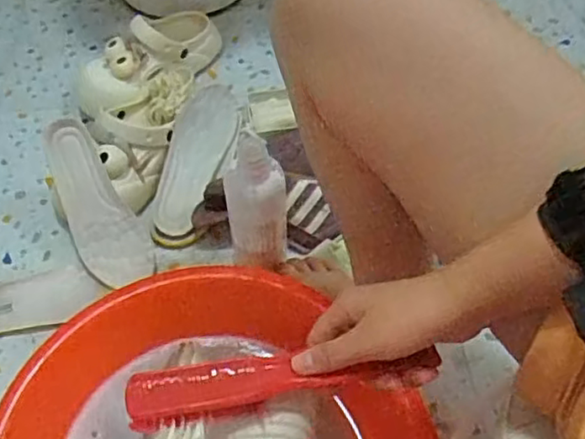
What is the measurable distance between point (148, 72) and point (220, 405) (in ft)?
1.92

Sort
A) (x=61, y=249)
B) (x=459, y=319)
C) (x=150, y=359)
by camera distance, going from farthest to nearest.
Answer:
(x=61, y=249) → (x=150, y=359) → (x=459, y=319)

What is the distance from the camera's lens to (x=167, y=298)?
0.63 metres

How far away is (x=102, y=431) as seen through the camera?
0.61m

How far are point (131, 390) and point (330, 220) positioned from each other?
41.2 cm

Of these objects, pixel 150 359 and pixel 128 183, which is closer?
pixel 150 359

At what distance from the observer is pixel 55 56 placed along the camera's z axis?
1001mm

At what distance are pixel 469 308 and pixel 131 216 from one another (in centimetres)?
49.0

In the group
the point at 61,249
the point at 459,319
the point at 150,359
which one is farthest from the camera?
the point at 61,249

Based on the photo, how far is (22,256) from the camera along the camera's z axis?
2.570 feet

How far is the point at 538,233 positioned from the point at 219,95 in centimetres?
56.4

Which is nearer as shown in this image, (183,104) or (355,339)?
(355,339)

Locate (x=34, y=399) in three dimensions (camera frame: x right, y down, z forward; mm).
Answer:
(-243, 170, 584)

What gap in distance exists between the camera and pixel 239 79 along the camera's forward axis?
3.134 ft

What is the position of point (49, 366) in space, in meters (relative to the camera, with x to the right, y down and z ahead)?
(-0.228, 0.137, 0.582)

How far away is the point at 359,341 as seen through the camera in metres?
0.41

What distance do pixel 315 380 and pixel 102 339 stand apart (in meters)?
0.27

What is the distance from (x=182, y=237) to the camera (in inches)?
31.26

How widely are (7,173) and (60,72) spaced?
20.3cm

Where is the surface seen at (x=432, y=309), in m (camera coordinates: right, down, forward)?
(0.084, 0.055, 0.404)

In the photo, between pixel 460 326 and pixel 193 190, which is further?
pixel 193 190

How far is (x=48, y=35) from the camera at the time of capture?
1.04 metres

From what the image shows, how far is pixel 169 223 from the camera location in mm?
790
